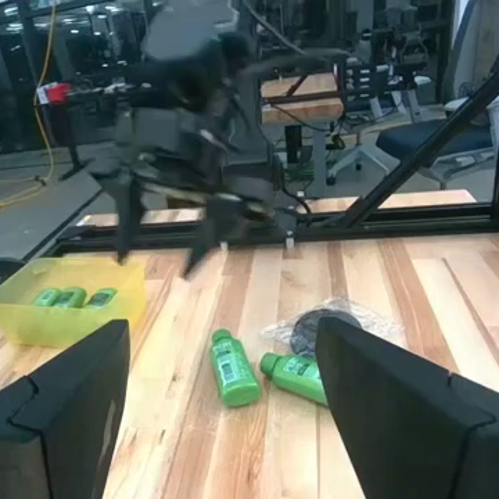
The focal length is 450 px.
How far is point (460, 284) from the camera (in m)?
0.558
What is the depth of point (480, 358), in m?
0.441
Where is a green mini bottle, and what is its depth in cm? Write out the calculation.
Pixel: (234, 376)
Edge pixels: (215, 372), (248, 361)
Size in pixels = √((248 - 215)² + (372 - 361)²) = 35 px
Actual size ≈ 3.5 cm
Distance = focal length × actual size / size in pixels = 450 × 3.5 / 35 = 45.0 cm
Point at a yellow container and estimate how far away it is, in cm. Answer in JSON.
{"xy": [47, 326], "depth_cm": 55.8}
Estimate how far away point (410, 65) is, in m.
1.826
